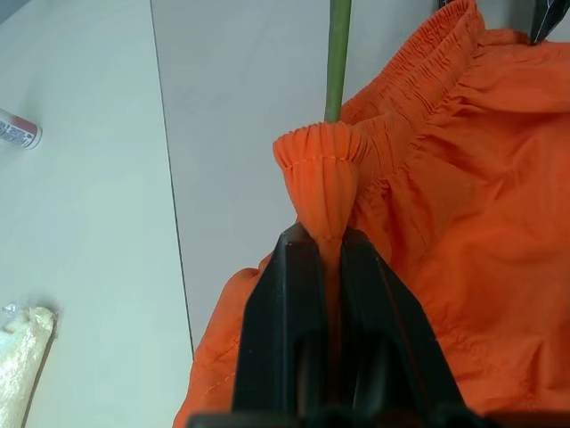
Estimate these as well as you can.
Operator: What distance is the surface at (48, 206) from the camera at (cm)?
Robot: 41.7 cm
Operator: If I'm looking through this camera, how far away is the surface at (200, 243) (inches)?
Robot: 12.2 in
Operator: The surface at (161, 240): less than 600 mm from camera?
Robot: yes
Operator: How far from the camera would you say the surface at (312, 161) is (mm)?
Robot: 80 mm
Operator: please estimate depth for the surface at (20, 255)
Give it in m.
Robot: 0.413 m
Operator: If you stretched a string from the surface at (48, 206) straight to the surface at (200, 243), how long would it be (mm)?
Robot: 237 mm
